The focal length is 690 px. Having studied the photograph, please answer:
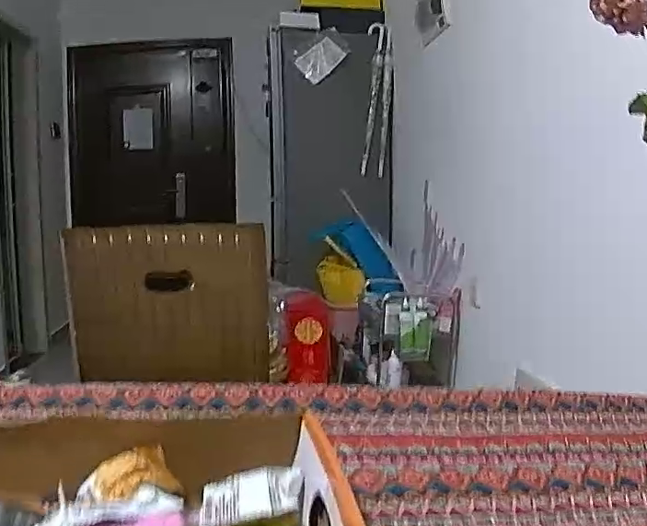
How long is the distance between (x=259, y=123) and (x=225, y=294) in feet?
12.214

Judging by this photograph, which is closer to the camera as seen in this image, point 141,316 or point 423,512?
point 423,512

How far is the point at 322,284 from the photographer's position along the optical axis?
2.796 meters

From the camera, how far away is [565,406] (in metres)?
0.748

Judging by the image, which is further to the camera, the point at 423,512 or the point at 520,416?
the point at 520,416

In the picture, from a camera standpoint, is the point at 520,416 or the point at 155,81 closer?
the point at 520,416

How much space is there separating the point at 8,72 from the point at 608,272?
11.545 feet

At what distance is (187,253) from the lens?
4.259 ft

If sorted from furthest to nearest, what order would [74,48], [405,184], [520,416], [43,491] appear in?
[74,48]
[405,184]
[520,416]
[43,491]

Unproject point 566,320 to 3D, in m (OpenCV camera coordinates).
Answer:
(0.528, 0.098, 1.420)

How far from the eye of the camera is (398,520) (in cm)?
45.1

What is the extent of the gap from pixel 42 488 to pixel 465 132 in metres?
1.895

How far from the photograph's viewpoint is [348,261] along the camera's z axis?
2.874 meters

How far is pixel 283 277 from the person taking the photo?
3.176m

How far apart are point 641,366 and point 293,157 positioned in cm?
225.6

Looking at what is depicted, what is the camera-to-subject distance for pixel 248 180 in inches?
192.60

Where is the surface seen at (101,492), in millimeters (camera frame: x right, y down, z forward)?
(-136, 141, 391)

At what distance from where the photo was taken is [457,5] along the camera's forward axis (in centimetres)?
209.9

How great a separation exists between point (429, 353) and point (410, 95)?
121.5cm

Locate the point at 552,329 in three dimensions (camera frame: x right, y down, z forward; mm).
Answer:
(519, 125, 1484)

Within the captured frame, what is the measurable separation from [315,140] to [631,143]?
2.117 metres

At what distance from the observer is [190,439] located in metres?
0.450

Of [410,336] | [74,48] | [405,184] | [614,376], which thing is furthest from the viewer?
[74,48]
